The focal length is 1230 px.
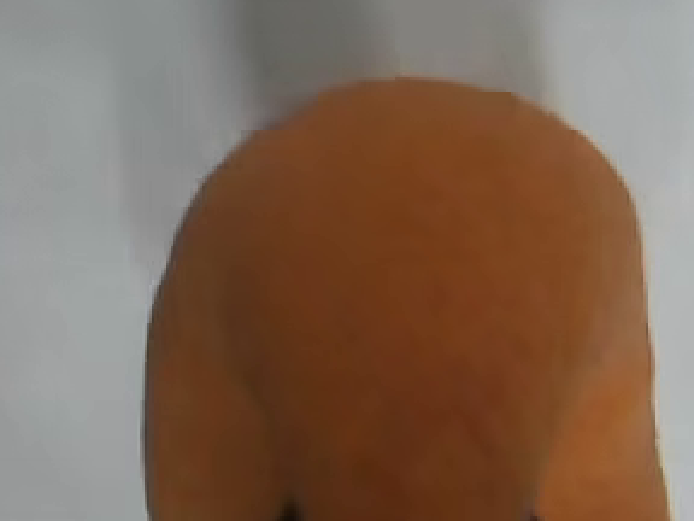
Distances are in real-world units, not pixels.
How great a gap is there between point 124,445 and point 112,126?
0.061 meters

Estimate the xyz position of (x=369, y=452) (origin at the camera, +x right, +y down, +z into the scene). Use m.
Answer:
(0.002, 0.015, 0.093)

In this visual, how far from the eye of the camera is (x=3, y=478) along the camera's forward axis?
226mm

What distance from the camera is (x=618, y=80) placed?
0.165 m

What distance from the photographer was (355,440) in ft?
0.307

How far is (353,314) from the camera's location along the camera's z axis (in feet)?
0.323

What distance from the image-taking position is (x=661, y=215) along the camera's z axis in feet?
0.571

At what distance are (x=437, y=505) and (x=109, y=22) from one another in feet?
0.364

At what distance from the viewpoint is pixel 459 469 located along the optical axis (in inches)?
3.63

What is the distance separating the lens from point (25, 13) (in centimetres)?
18.1

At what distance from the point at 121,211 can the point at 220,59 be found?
0.032 m

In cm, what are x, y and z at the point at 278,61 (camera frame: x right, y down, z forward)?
(-1.0, -2.8, 17.5)

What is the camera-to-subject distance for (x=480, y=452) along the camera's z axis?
0.306 ft

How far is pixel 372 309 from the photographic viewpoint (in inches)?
3.86

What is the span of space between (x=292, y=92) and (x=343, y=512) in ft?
0.311

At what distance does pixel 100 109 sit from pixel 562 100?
0.070 metres

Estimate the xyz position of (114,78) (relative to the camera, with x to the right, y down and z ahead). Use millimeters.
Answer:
(-35, -27, 183)
